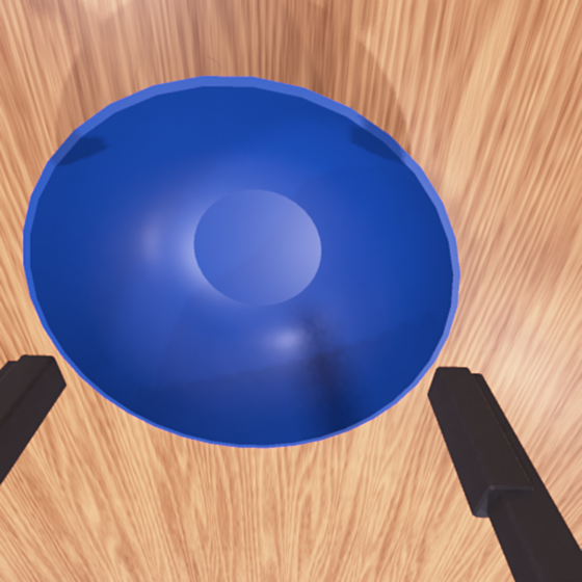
From where the picture was taken, point (544, 63) is about 7.2 in away.
From the viewpoint of this photo, the bowl at pixel (241, 262) is 9.4 in away.
Between point (5, 222) and point (73, 565), the lens is nearest to point (5, 222).
Going straight from point (327, 69) to the bowl at pixel (241, 262) covers 4.6 in.
Point (111, 301) sits 8.5 in from the camera.
Of point (38, 86) and point (375, 505), nearest the camera position is point (38, 86).
From where the picture was taken, point (327, 69) is about 7.3 in away.
Point (111, 301) and point (375, 505) are 13.4 in apart.
